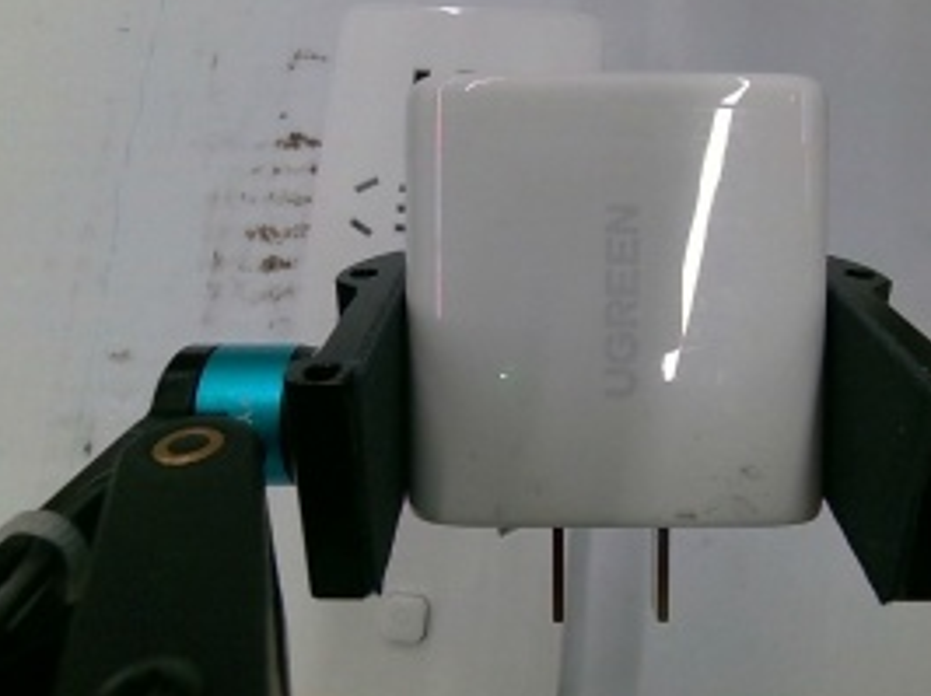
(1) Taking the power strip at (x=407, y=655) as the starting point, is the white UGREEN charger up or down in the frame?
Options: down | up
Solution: up
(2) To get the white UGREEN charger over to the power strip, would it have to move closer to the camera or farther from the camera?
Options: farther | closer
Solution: farther
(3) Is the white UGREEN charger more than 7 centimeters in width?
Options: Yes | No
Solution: No
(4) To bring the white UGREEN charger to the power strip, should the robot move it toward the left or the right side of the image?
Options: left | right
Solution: left
